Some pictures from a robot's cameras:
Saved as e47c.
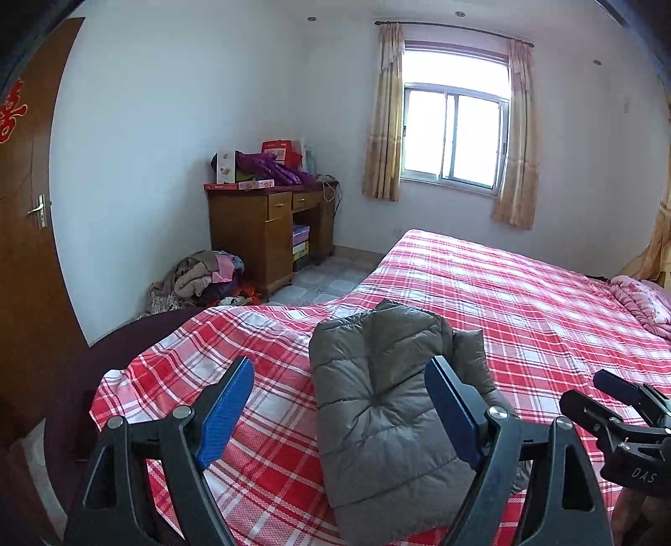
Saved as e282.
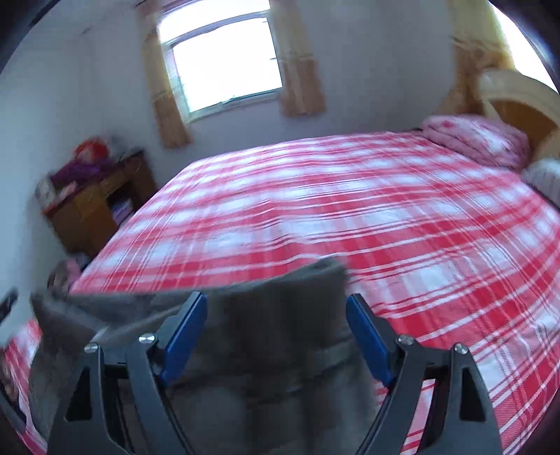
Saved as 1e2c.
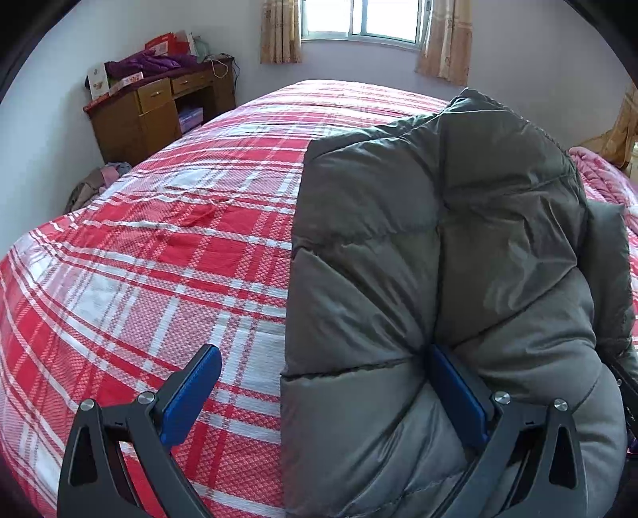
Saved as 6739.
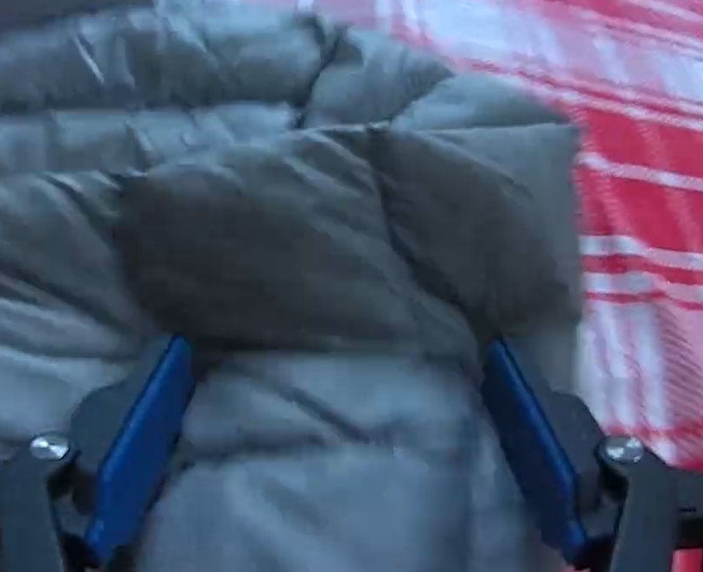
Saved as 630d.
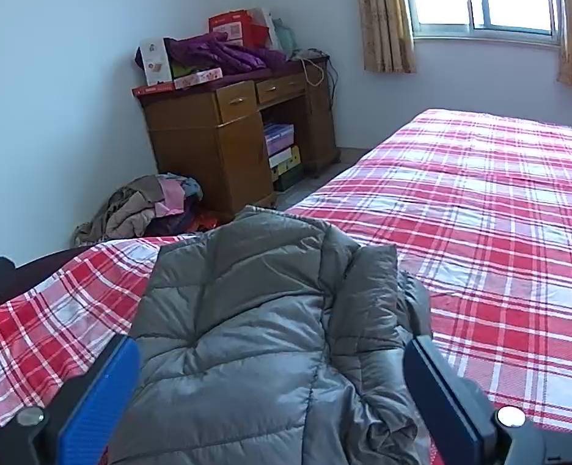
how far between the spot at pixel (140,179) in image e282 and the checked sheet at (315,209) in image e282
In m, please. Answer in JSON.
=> {"estimate_m": 2.10}
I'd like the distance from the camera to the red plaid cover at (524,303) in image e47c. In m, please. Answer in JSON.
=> {"estimate_m": 0.73}
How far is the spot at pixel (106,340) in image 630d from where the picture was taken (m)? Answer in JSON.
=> {"estimate_m": 0.43}
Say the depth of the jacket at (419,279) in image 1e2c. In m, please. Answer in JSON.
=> {"estimate_m": 0.10}
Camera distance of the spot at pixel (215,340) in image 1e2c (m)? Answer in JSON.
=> {"estimate_m": 0.13}
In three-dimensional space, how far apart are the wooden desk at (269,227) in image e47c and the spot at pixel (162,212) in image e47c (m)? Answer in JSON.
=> {"estimate_m": 0.75}
